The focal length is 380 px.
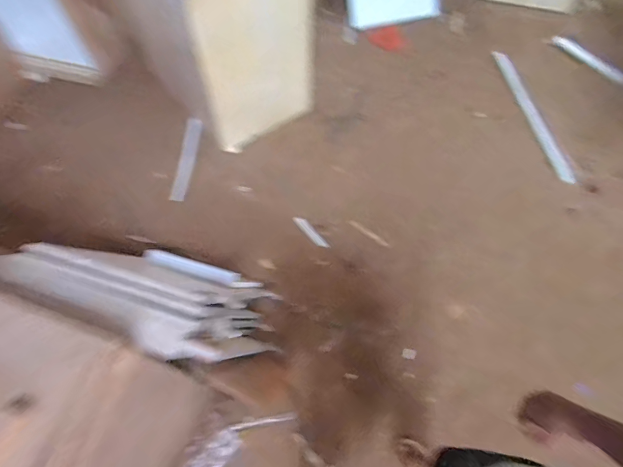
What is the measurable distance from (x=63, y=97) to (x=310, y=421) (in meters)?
2.200

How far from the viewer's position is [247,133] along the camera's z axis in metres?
1.992

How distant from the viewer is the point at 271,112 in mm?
1978

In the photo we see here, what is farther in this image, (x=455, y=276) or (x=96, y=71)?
(x=96, y=71)

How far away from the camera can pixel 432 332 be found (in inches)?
65.39

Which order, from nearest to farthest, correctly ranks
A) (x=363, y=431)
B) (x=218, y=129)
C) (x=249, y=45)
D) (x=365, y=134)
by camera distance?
(x=363, y=431) → (x=249, y=45) → (x=218, y=129) → (x=365, y=134)

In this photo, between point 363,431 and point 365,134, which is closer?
point 363,431

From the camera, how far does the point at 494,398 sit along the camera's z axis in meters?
1.529

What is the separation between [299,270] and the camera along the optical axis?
1.673 metres

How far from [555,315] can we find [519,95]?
1.274m

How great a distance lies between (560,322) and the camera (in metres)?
1.595

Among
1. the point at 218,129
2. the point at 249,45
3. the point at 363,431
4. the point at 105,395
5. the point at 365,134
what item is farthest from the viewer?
the point at 365,134

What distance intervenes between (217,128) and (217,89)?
0.681 ft

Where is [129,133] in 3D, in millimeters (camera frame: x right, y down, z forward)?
(-1146, -628, 2360)

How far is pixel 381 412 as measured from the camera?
1467 mm

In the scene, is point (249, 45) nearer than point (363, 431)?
No

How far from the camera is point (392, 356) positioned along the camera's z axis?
161.1 centimetres

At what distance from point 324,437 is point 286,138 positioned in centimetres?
147.0

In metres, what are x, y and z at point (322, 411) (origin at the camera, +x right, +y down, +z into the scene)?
(0.044, 0.684, 1.440)

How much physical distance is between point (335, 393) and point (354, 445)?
18.8cm

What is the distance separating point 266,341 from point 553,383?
1.178 meters

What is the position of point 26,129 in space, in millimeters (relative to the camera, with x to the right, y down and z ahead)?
(-1596, -582, 2103)

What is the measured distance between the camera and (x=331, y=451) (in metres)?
1.368
